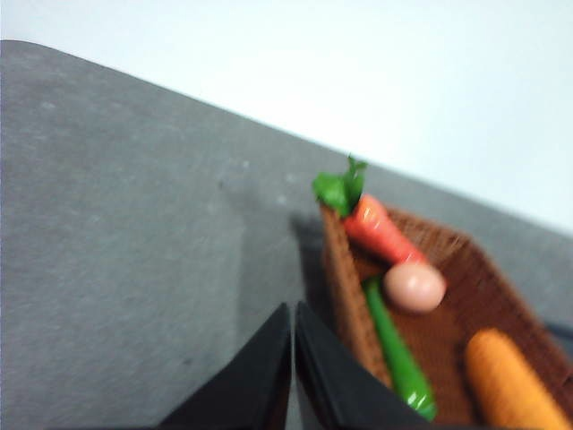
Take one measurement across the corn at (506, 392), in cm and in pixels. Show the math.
Real size ≈ 5.2 cm
Opposite edges: (481, 410), (535, 373)
Apparent size = √((535 − 481)² + (410 − 373)²) = 65 px
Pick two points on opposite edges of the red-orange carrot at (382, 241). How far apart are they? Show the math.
Real size ≈ 3.8 cm
Opposite edges: (371, 253), (398, 226)
Apparent size = √((398 − 371)² + (253 − 226)²) = 38 px
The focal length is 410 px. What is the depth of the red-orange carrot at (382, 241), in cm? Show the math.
Depth = focal length × real size / apparent size = 410 × 3.8 / 38 = 41.0 cm
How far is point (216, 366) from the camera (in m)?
0.268
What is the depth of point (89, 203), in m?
0.361
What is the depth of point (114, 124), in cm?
51.6
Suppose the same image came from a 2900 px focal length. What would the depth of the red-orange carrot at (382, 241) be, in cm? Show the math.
Depth = focal length × real size / apparent size = 2900 × 3.8 / 38 = 290.0 cm
